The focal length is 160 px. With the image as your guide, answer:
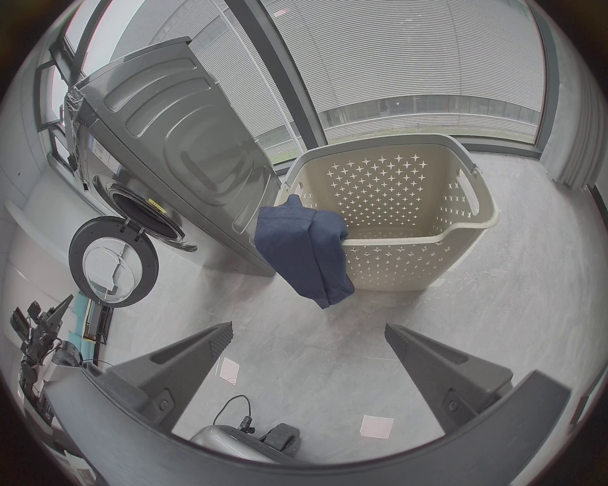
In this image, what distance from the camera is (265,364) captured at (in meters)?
0.487

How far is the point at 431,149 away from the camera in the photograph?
276 mm

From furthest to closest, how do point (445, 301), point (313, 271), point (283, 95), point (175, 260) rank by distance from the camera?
1. point (175, 260)
2. point (283, 95)
3. point (445, 301)
4. point (313, 271)

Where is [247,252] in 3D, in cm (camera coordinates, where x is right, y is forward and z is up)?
(-18.3, 51.3, -3.1)

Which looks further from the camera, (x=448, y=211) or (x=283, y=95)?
(x=283, y=95)

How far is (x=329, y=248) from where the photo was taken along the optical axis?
0.763 feet

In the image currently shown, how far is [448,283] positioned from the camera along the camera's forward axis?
15.47 inches

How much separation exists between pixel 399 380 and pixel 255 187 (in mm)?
743

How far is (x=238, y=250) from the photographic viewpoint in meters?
0.481

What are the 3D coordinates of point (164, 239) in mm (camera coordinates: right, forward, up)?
(-654, 626, 12)

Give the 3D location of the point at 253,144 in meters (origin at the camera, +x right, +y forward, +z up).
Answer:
(-0.181, 0.518, 0.349)

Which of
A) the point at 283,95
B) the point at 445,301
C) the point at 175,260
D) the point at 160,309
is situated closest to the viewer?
the point at 445,301

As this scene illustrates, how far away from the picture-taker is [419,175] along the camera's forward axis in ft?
1.129

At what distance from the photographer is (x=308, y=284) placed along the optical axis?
308mm

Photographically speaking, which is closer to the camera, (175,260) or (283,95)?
(283,95)

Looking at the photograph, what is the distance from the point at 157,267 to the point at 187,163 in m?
0.625

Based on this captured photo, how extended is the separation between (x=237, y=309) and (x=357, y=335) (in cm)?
49.9

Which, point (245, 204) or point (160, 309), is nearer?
point (245, 204)

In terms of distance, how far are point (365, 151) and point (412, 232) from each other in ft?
1.140

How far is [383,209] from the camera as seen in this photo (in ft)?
1.626

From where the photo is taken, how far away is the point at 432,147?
27.3cm

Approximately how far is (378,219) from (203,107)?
647mm

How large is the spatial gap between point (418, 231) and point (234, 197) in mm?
619
